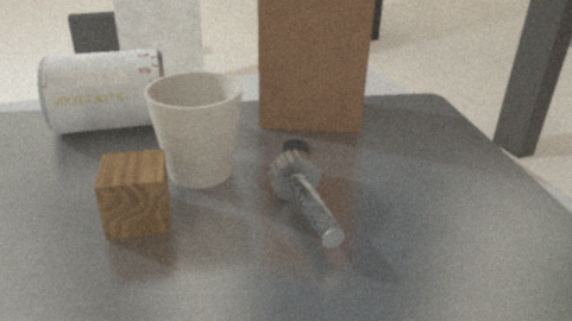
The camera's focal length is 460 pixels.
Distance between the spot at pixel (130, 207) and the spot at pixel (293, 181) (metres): 0.116 m
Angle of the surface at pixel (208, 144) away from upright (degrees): 9°
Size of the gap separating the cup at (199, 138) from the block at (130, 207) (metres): 0.010 m
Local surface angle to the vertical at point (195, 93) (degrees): 9°
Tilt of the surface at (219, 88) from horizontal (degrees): 81°
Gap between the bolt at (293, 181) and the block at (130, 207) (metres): 0.076 m
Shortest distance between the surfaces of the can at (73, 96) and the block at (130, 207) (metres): 0.102 m
